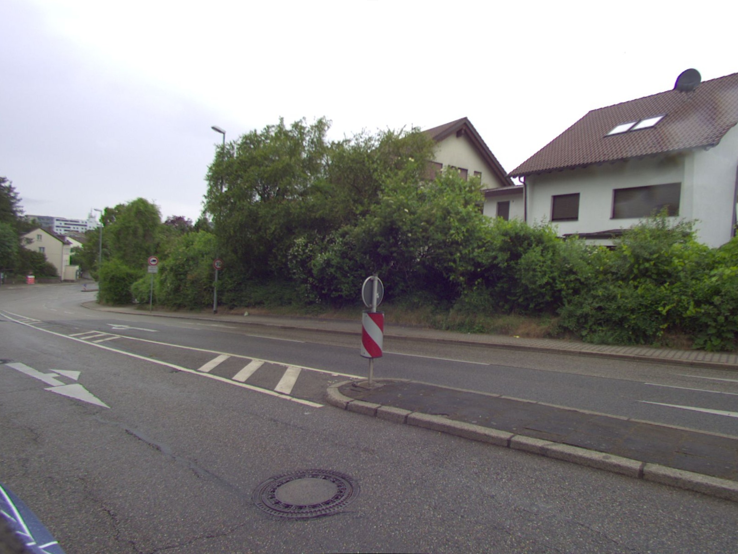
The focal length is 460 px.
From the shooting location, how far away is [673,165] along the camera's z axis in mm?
19220

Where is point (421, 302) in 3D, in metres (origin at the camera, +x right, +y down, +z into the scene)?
(2.00, 0.93, 17.42)

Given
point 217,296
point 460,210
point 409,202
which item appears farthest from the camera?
point 217,296

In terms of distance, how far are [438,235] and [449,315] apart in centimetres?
294

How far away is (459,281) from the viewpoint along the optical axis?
628 inches

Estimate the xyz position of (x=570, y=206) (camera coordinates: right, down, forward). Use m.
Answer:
(10.38, -3.53, 23.61)

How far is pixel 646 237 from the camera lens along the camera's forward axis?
1271cm

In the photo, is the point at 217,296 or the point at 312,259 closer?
the point at 312,259

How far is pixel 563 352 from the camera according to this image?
11.5 meters

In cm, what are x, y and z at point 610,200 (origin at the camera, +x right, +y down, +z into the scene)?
(1137, -351, 2155)

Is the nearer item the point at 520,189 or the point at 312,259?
the point at 312,259

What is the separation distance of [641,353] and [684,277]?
2.43 metres

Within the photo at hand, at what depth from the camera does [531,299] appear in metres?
15.0

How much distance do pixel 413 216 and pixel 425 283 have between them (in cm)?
256

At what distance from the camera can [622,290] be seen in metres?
12.3

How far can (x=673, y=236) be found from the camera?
12061 millimetres

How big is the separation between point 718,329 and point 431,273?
30.5ft

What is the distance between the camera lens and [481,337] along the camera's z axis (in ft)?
46.9

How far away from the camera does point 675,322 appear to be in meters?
11.6

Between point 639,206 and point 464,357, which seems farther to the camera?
point 639,206

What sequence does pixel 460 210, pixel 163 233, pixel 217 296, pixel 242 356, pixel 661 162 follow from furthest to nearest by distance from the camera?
1. pixel 163 233
2. pixel 217 296
3. pixel 661 162
4. pixel 460 210
5. pixel 242 356

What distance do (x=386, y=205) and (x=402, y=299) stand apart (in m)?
3.92

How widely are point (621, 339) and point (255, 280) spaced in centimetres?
1846
